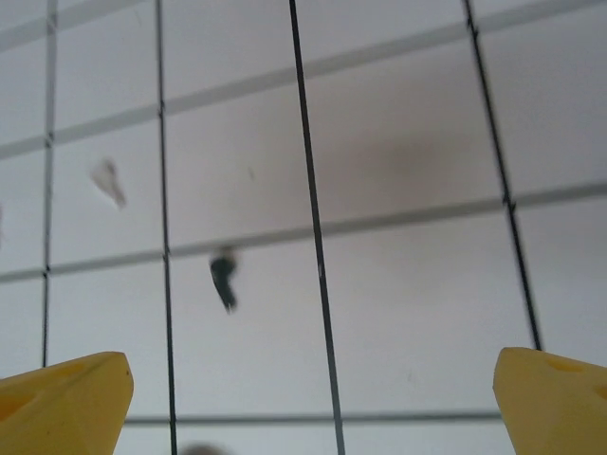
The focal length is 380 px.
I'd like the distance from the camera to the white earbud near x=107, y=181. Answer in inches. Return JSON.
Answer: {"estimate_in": 10.2}
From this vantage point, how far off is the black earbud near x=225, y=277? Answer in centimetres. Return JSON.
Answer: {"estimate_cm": 22.3}
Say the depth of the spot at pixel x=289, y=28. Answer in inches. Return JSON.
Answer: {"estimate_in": 9.4}
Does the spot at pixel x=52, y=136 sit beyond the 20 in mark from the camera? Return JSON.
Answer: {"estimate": false}
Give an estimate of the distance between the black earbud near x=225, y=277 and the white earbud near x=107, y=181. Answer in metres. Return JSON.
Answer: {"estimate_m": 0.116}
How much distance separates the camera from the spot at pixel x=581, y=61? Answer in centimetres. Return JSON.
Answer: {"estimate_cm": 18.7}
